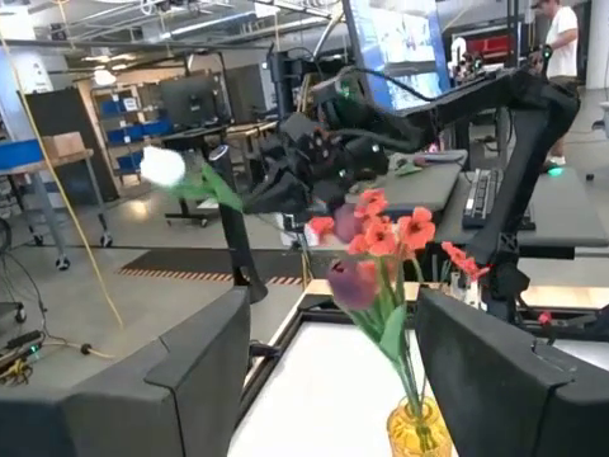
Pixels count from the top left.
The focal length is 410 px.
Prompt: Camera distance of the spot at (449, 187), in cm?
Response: approx. 108.5 centimeters

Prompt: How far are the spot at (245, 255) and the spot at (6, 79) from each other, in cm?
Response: approx. 420.8 centimeters

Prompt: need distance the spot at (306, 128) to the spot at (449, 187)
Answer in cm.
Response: approx. 70.8 centimeters

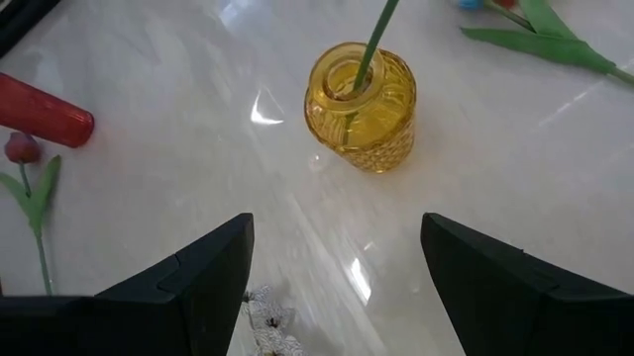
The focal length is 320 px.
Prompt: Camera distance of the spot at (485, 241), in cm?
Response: approx. 8.3 centimeters

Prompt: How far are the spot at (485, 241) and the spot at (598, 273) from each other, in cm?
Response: approx. 18.2 centimeters

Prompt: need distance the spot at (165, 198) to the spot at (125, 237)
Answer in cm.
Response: approx. 6.4 centimeters

